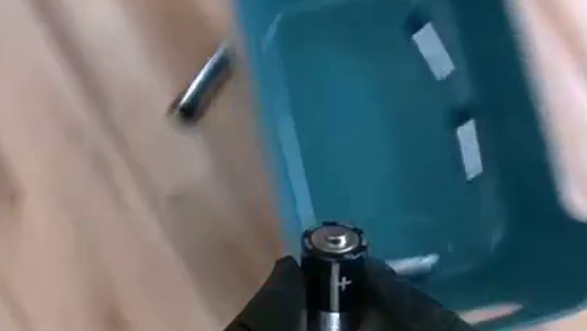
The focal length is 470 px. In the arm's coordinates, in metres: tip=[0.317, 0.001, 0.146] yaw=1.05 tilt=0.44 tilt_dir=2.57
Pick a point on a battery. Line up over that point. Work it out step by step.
Battery: at (332, 318)
Spot straight below the gripper: (336, 281)
Gap right in the picture ≈ -0.003 m
Gap up in the picture ≈ -0.006 m
Picture right, in the arm's axes = (cos(yaw), sin(yaw)) = (cos(1.05), sin(1.05)) = (0.498, 0.867)
Picture up, in the arm's axes = (-sin(yaw), cos(yaw)) = (-0.867, 0.498)
Move = gap right × picture right + gap up × picture up = -0.003 × (0.498, 0.867) + (-0.006) × (-0.867, 0.498) = (0.004, -0.006) m
New position = tip + move = (0.317, 0.001) + (0.004, -0.006) = (0.321, -0.005) m
Distance to move = √(0.004² + (-0.006)²) = 0.007 m
Lined up to begin with (within 0.02 m)? 0.007 < 0.02, so yes
